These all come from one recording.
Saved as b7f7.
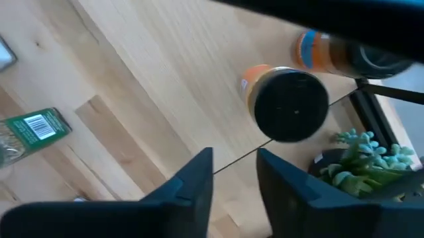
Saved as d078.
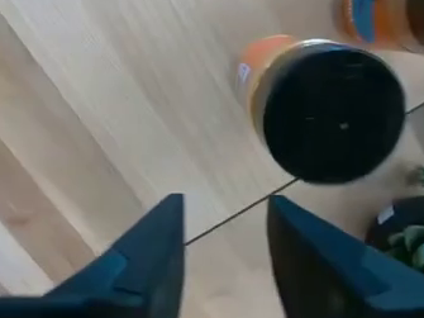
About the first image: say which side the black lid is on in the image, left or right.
right
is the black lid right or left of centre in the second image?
right
